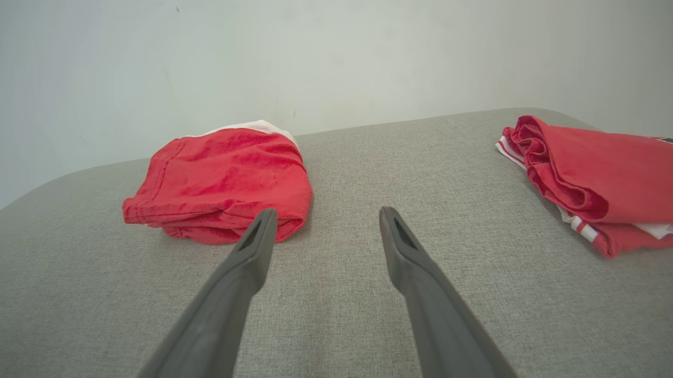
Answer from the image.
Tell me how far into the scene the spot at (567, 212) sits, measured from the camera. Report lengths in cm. approximately 19.7 centimeters
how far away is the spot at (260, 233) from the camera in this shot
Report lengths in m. approximately 0.092 meters
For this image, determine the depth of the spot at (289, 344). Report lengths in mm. approximately 168 millimeters
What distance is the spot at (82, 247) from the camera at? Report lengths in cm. approximately 26.5 centimeters
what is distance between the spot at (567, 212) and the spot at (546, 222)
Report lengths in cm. approximately 1.6 centimeters
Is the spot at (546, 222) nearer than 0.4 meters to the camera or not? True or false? true
